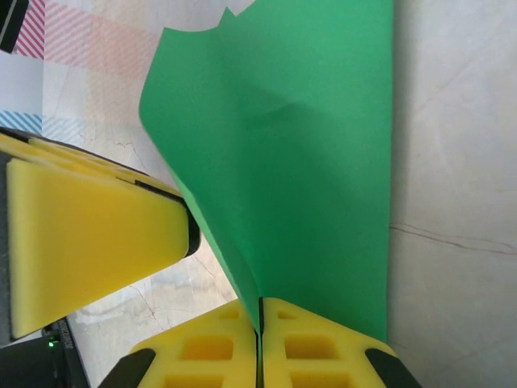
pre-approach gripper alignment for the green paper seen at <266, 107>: 0.2 cm right; 5.3 cm up
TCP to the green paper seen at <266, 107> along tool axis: 3.4 cm
